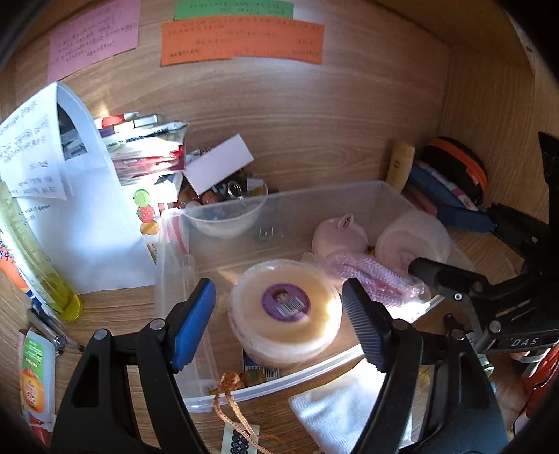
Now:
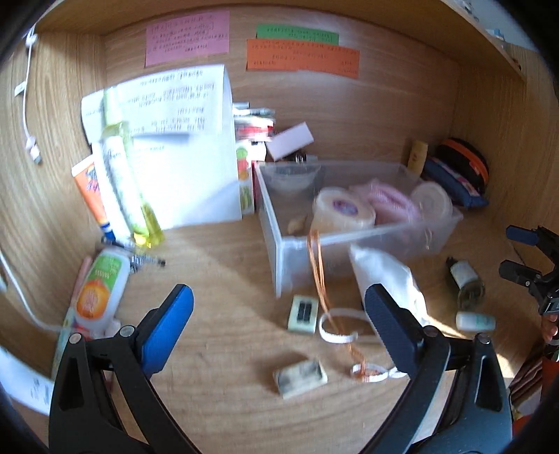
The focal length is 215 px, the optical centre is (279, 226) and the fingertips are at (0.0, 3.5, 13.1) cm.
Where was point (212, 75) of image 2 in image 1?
[45, 109]
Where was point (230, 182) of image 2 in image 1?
[134, 240]
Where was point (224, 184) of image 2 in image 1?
[127, 244]
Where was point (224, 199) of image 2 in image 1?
[134, 260]
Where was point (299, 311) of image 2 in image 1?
[233, 443]
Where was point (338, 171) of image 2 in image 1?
[292, 203]
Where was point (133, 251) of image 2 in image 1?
[55, 328]
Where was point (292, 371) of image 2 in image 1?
out of view
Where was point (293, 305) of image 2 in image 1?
[225, 435]
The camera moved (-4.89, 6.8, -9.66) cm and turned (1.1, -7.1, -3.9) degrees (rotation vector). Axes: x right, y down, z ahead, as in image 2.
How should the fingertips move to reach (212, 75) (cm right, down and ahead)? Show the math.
In image 1: (45, 109)
Lens distortion: too large to triangulate
Depth by eye: about 15.5 cm
Right of the camera: about -6.1 cm
Down from the camera: about -13.8 cm
Offset = (right, down, depth) - fingertips = (-6.1, -13.8, 15.5) - (0.0, 3.5, 13.1) = (-6.1, -17.3, 2.4) cm
Between the fingers? no
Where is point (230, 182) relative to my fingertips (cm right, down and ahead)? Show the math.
In image 1: (134, 240)
Lens distortion: too large to triangulate
Depth by eye: about 27.9 cm
Right of the camera: about -6.6 cm
Down from the camera: about -5.9 cm
Offset = (right, down, depth) - fingertips = (-6.6, -5.9, 27.9) - (0.0, 3.5, 13.1) = (-6.6, -9.4, 14.8) cm
Between the fingers? no
